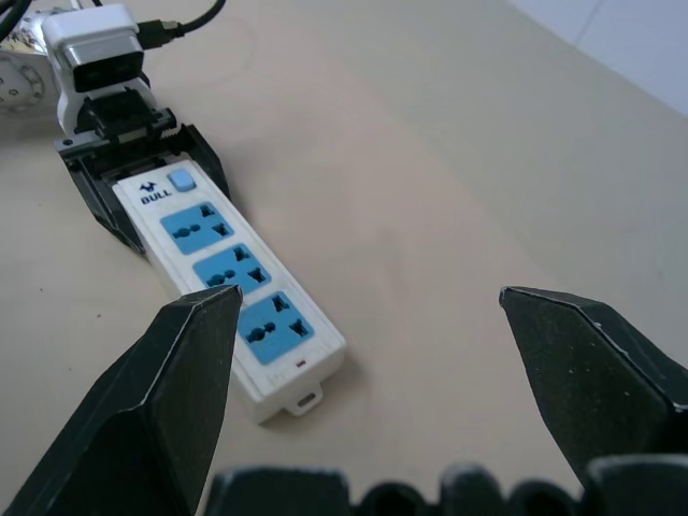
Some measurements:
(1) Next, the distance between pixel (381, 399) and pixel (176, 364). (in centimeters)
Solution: 18.9 cm
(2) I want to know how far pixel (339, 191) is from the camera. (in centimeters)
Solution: 33.5 cm
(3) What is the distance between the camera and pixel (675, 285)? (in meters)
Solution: 0.337 m
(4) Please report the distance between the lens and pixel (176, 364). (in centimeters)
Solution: 6.5 cm
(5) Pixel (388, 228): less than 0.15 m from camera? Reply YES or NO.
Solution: NO
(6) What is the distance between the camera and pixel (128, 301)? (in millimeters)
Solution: 248 mm
